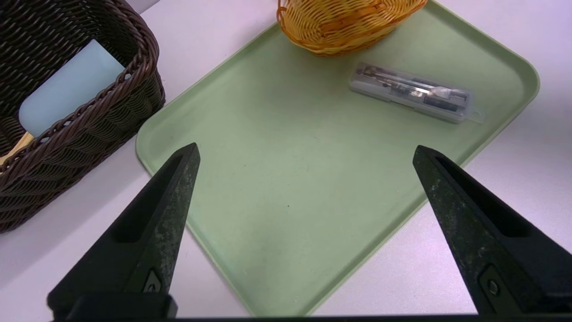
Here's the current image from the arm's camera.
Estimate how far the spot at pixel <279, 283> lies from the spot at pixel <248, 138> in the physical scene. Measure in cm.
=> about 15.4 cm
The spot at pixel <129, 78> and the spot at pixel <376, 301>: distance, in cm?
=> about 29.1 cm
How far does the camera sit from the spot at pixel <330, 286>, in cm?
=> about 26.4 cm
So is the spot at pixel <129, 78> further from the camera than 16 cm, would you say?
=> yes
